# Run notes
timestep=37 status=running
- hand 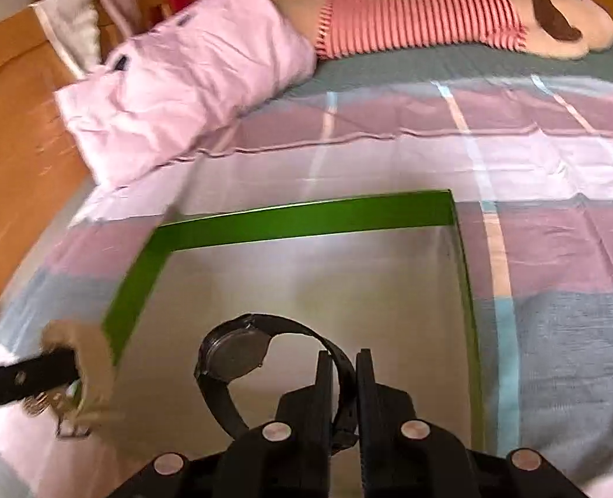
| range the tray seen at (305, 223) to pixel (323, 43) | 0.733 metres |
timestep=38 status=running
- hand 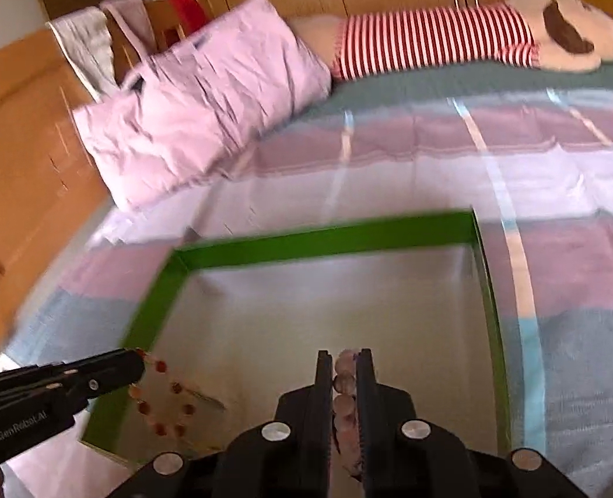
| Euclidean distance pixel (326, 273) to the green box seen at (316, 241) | 0.036 metres |
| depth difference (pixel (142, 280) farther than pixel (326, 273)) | 0.144 metres |
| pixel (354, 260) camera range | 0.295 metres |
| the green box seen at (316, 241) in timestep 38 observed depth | 0.290 metres |
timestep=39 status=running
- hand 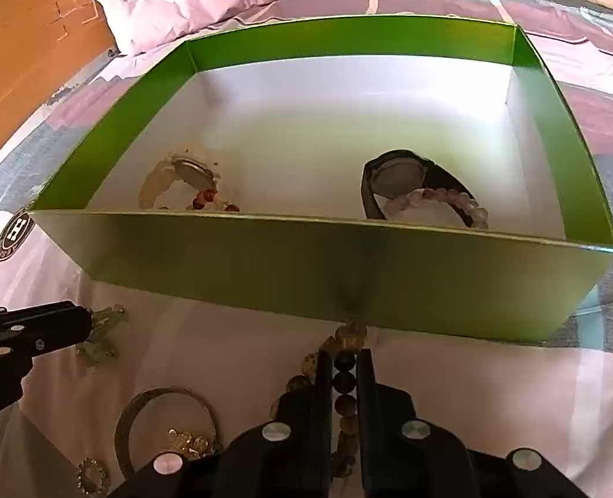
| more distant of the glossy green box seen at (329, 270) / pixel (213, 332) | Pixel (213, 332) |
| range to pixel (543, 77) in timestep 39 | 0.146 metres |
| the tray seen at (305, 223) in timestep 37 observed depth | 0.297 metres |
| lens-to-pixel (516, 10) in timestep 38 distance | 0.656 metres |
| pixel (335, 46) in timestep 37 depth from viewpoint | 0.823 metres |
